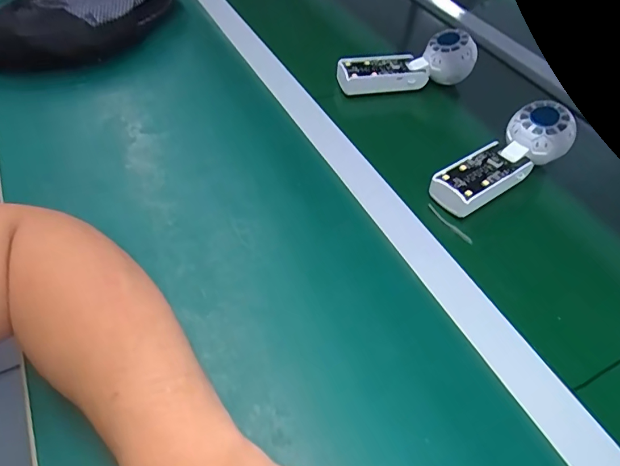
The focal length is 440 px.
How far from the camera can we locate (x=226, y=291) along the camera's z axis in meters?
0.35

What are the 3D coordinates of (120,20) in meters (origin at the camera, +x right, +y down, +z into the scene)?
(-0.236, -0.264, 0.550)

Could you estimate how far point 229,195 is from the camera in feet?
1.37

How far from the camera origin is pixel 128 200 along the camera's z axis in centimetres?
41.0

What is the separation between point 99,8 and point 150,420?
0.48 metres

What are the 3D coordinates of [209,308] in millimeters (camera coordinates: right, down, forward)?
(-78, 58, 343)

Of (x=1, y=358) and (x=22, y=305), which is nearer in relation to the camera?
(x=22, y=305)

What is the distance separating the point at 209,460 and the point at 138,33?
1.805 ft

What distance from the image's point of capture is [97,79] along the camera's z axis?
1.708 ft

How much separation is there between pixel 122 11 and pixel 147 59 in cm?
6.5

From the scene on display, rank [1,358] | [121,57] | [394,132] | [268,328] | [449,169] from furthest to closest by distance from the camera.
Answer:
[1,358]
[394,132]
[121,57]
[449,169]
[268,328]

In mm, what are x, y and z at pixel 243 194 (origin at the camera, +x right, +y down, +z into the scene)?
(-63, -37, 418)

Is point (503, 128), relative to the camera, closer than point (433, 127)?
Yes

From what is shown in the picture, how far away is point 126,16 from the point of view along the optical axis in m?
0.56

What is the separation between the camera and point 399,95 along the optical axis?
556 mm

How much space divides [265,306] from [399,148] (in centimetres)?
39.7

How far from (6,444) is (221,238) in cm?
99.8

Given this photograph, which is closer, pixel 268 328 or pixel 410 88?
pixel 268 328

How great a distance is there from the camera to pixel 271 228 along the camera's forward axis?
389mm

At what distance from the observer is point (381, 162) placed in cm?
67.4

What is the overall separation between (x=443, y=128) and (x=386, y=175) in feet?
0.37

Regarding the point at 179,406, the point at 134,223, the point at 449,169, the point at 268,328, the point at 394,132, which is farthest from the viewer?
the point at 394,132

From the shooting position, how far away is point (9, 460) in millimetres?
1007
